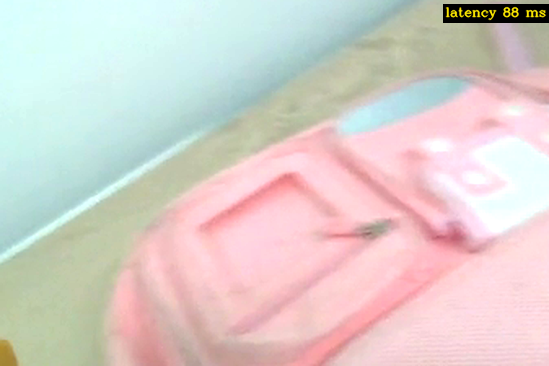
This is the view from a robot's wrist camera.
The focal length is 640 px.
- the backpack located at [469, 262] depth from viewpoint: 29.3 centimeters
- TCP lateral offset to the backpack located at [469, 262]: 7.7 centimeters to the right
